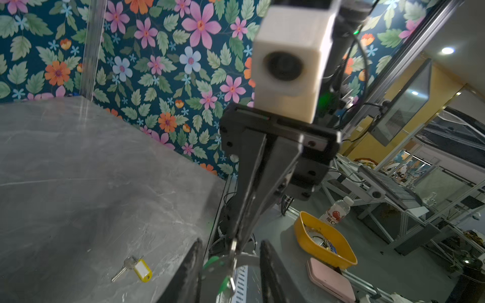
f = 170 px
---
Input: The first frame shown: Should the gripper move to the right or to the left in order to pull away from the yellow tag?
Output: right
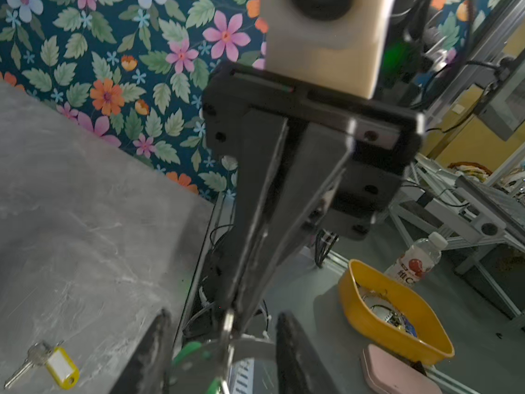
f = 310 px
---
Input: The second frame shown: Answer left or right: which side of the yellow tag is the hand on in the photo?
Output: right
